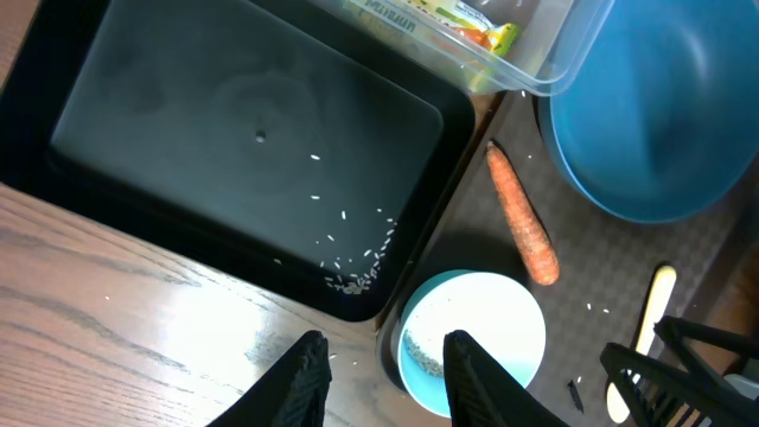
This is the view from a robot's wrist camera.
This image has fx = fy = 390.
Prompt: In the gripper frame, what's the up/down move from the current aim to the black tray at (178,100)? Reply in plain English.
Response: 1.0 inches up.

Prompt: Along the approach direction, how far is the black tray at (178,100) past the fingertips? Reply in plain English.
Response: Approx. 8.2 inches.

Prompt: Tell me whether the black tray at (178,100) sits left of the fingers. Return a boolean.
Response: true

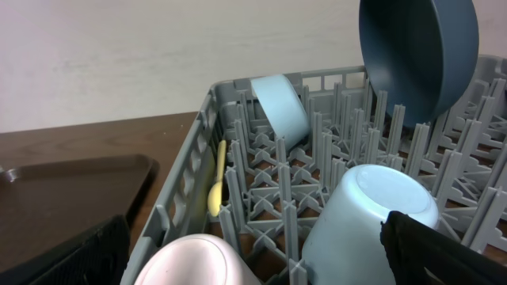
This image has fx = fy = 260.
Prompt: Along the approach direction, how far is the yellow spoon at (215,192) past the fingertips? Reply in plain English.
Response: Approx. 7.5 inches.

Prompt: Tell me whether the yellow spoon at (215,192) sits left of the fingers. Return a boolean.
Response: true

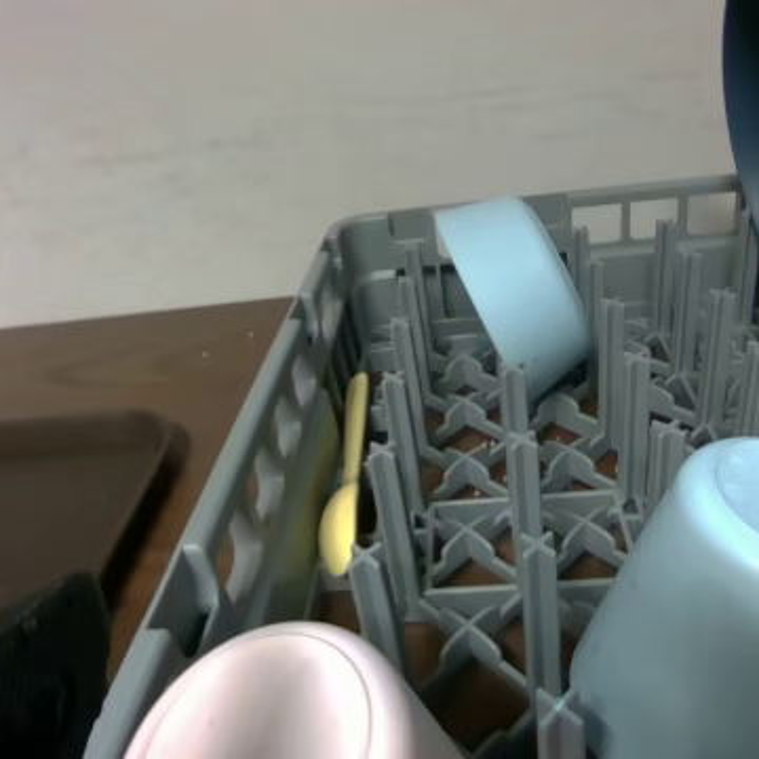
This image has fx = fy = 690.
Prompt: Along the approach direction, how far is the yellow spoon at (338,534) past the fingertips? Reply in plain English.
Response: Approx. 7.1 inches.

Prompt: Tell me whether the yellow spoon at (338,534) sits left of the fingers. Return a boolean.
Response: true

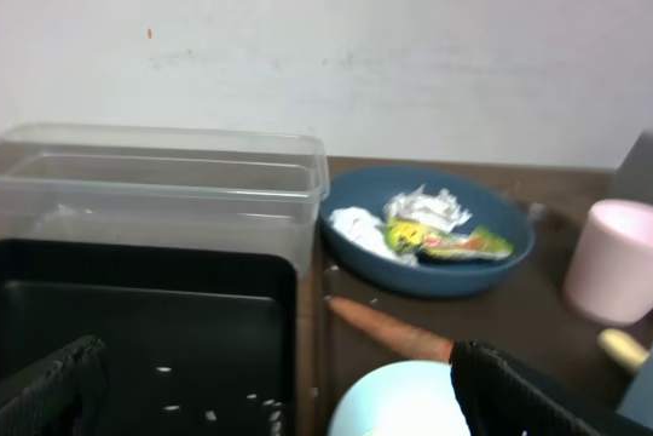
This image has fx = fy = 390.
Prompt: Along the approach direction, how far is the black tray at (188,310) past the fingertips? Reply in plain English.
Response: Approx. 7.3 inches.

Prompt: Tell me whether the black tray at (188,310) sits left of the fingers. Return a boolean.
Response: true

